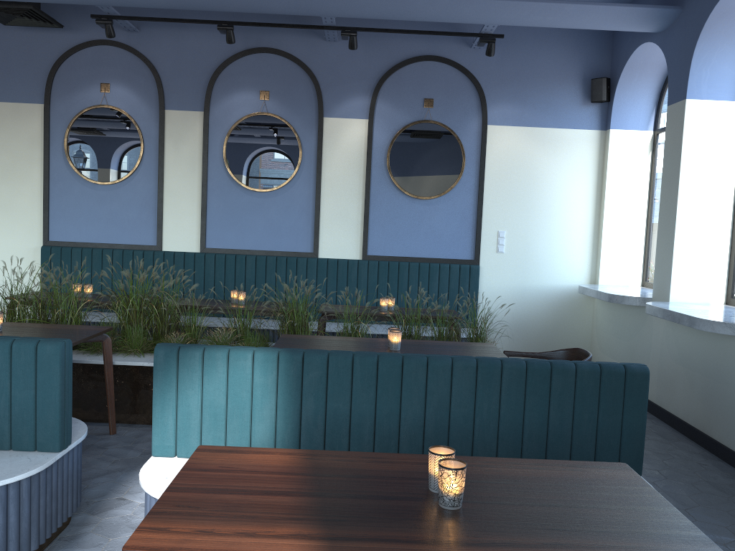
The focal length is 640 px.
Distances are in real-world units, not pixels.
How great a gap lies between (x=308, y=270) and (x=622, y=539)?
18.2 feet

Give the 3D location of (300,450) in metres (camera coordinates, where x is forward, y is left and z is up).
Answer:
(2.13, 0.22, -0.59)

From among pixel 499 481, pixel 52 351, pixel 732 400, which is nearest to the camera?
pixel 499 481

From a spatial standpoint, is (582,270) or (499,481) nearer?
(499,481)

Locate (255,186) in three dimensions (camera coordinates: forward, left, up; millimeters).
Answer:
(6952, 1219, 976)

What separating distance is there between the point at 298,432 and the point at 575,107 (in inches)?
215

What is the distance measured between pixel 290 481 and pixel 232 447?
345 mm

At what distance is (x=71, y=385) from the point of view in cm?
291

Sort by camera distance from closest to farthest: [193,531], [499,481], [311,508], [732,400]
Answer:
[193,531]
[311,508]
[499,481]
[732,400]

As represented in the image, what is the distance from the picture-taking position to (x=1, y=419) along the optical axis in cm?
281

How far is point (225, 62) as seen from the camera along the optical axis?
22.4ft

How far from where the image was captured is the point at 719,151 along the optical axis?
5264 millimetres

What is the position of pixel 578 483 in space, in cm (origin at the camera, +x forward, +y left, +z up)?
(196, -65, -64)

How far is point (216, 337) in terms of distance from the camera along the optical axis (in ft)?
16.1

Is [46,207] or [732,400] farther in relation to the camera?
[46,207]

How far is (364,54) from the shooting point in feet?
22.5

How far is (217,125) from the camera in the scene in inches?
272

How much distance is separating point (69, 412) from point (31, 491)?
0.37 meters

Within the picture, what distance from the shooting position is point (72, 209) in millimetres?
6967

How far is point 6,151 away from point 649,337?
6.83m

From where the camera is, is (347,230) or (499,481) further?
(347,230)

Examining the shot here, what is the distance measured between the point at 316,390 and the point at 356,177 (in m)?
4.45

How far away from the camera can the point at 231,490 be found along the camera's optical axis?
180 centimetres
